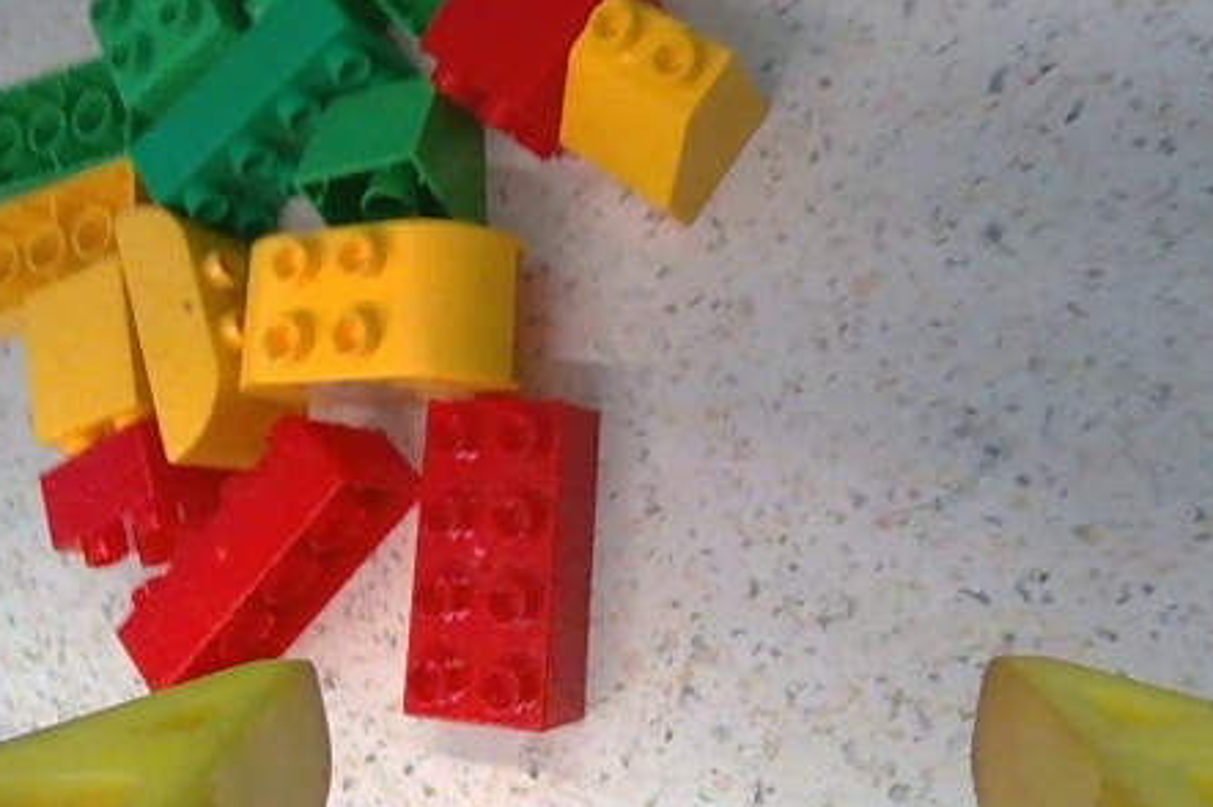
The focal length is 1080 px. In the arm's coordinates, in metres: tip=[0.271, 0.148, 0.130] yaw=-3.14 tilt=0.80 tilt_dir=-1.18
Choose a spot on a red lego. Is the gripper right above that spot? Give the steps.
Red lego: pixel (509, 476)
Where the gripper would land: (880, 656)
Gap right in the image ≈ -0.068 m
Gap up in the image ≈ 0.035 m
Image right, in the arm's axes = (cos(yaw), sin(yaw)) = (cos(-3.14), sin(-3.14)) = (-1.000, -0.002)
Image up, in the arm's axes = (-sin(yaw), cos(yaw)) = (0.002, -1.000)
Move = gap right × image right + gap up × image up = -0.068 × (-1.000, -0.002) + 0.035 × (0.002, -1.000) = (0.068, -0.035) m
New position = tip + move = (0.271, 0.148) + (0.068, -0.035) = (0.339, 0.113) m
Length of the move = √(0.068² + (-0.035)²) = 0.076 m
Lined up (within 0.02 m)? 0.076 ≥ 0.02, so no
